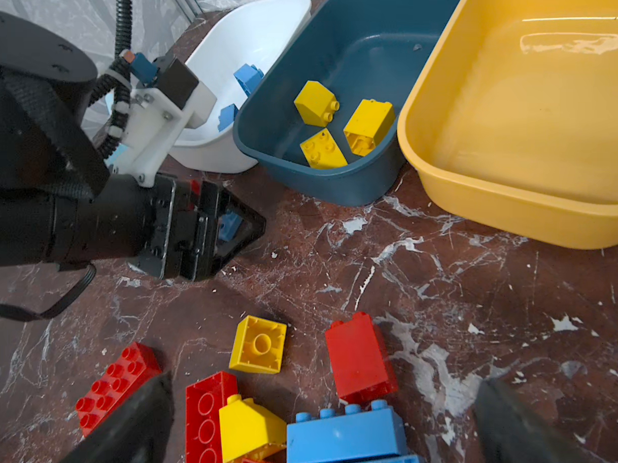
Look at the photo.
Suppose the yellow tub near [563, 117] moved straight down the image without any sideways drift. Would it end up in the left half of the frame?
no
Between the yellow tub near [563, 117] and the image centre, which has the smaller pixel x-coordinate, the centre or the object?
the centre
